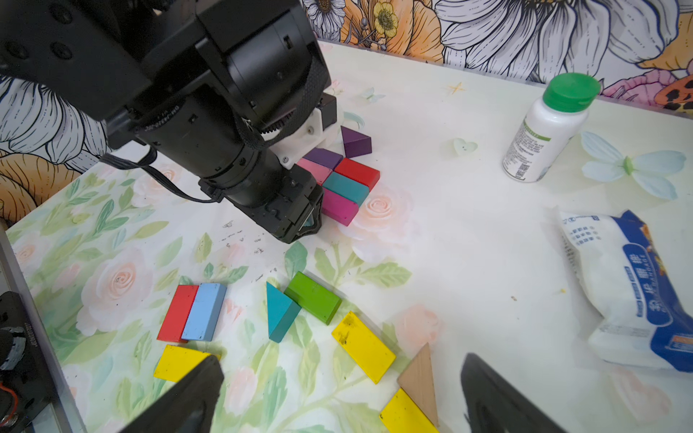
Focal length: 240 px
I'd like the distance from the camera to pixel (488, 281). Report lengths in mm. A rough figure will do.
approximately 259 mm
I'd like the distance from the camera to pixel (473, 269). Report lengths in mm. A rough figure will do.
approximately 268 mm
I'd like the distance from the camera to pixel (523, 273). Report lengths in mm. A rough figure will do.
approximately 257 mm
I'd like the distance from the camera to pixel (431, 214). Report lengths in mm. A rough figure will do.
approximately 308 mm
